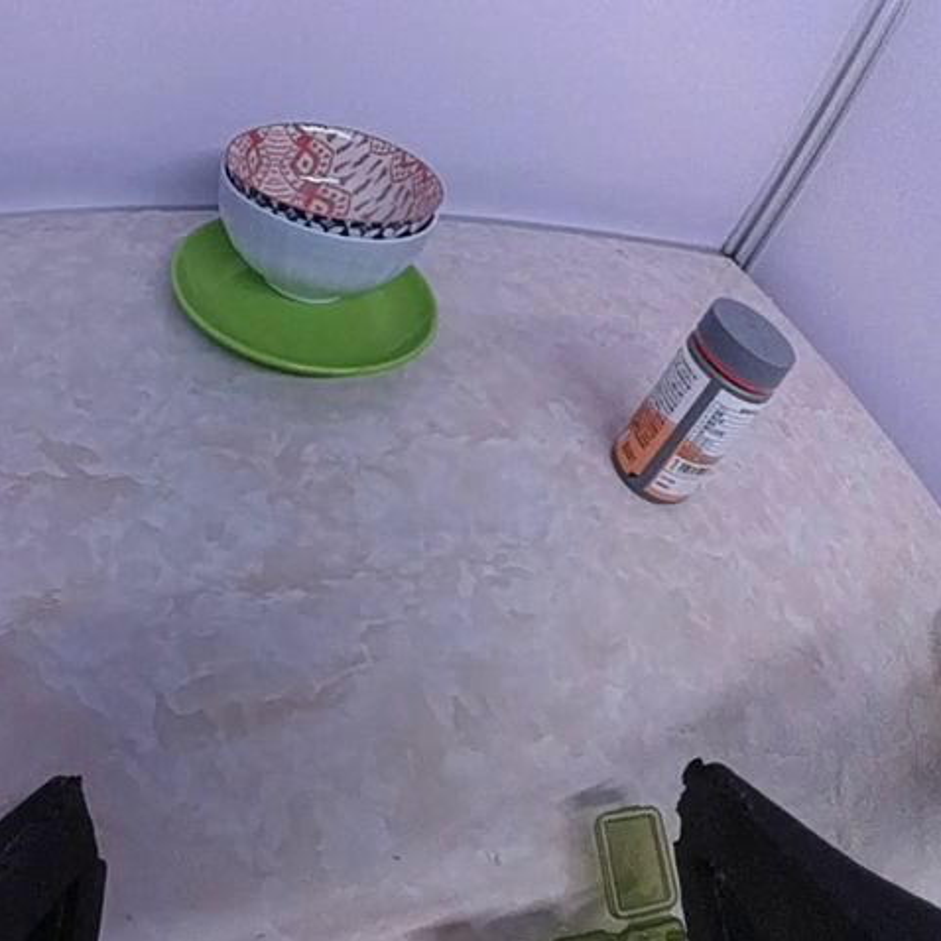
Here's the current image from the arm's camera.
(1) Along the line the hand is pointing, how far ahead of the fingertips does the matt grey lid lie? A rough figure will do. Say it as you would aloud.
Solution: Nine inches
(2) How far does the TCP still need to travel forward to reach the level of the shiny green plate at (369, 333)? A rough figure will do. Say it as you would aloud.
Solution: Twelve inches
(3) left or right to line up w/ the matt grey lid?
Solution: Right
